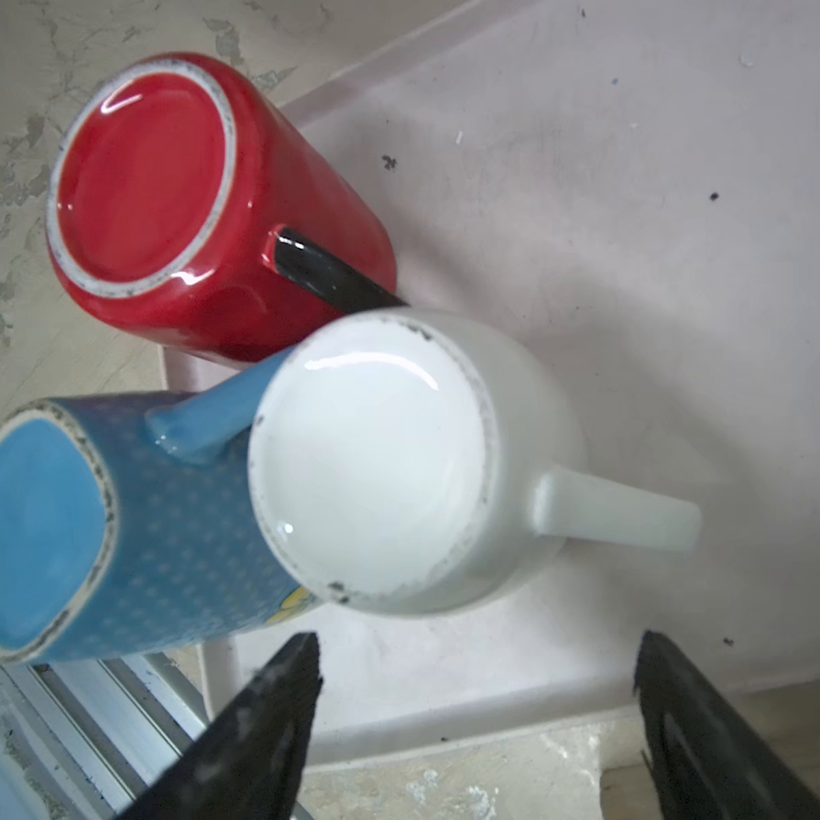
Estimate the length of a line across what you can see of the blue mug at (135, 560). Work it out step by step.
Actual span ≈ 6.0 cm
Opposite edges: (102, 396), (153, 650)
Apparent span = √((153 - 102)² + (650 - 396)²) = 259 px
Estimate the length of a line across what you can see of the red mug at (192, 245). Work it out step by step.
Actual span ≈ 7.8 cm
Opposite edges: (110, 324), (304, 139)
Apparent span = √((304 - 110)² + (324 - 139)²) = 268 px
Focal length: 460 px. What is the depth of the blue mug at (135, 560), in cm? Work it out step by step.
Distance = focal length × actual span / apparent span = 460 × 6.0 / 259 = 10.7 cm
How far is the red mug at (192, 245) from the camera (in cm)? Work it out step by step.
Distance = focal length × actual span / apparent span = 460 × 7.8 / 268 = 13.4 cm
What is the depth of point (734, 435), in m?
0.166
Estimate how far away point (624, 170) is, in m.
0.187
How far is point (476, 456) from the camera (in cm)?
8.2
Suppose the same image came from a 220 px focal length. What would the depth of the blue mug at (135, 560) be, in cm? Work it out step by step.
Distance = focal length × actual span / apparent span = 220 × 6.0 / 259 = 5.1 cm
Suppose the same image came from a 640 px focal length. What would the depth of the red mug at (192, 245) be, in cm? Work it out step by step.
Distance = focal length × actual span / apparent span = 640 × 7.8 / 268 = 18.6 cm
